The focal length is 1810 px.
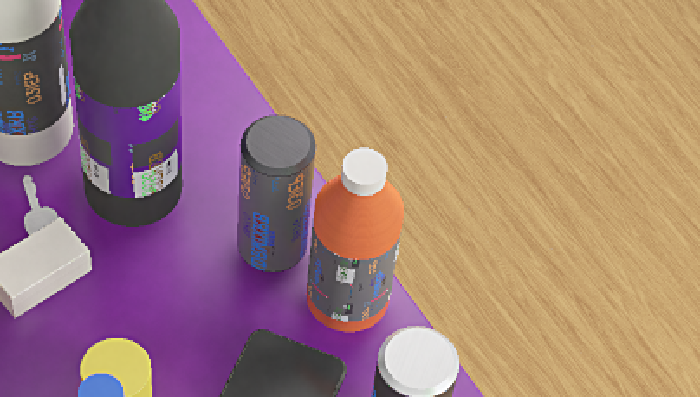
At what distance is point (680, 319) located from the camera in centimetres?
246.4

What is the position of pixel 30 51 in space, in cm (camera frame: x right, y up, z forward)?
(-22.9, 10.6, 129.3)

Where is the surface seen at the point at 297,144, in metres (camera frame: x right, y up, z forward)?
(-0.037, 0.037, 1.266)

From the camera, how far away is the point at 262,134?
1269 millimetres

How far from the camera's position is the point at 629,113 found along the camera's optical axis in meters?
2.656

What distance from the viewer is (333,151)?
101.65 inches

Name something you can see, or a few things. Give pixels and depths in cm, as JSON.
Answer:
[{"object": "key", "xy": [37, 212], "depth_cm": 137.5}, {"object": "bottle", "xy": [354, 245], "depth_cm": 124.2}]

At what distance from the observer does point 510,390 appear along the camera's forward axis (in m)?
2.384

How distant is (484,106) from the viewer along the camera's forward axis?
264.5 cm

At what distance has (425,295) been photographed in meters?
2.457

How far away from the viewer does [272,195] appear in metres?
1.274
